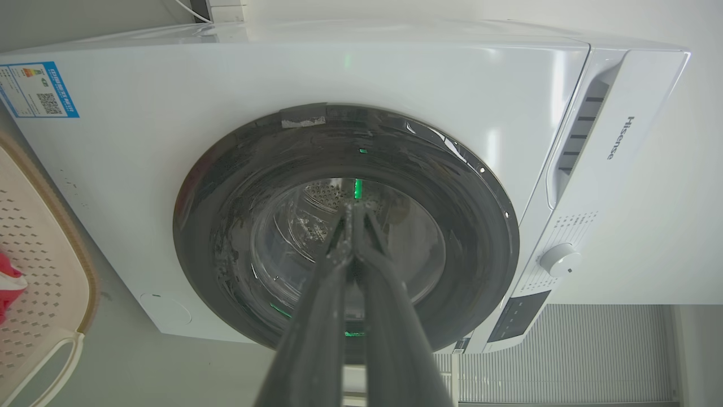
camera to the door at 226,193 distance pls
(in centimetres)
Don't guess: give n/a if it isn't shown.
35.2 cm
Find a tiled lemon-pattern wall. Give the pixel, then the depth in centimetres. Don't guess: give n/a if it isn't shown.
n/a
Using depth, how far is the spot at 286,162 from the spot at 429,268 in centimetres?
27.9 cm
What's the camera's distance to the spot at 229,98 in centimetres?
31.4 cm
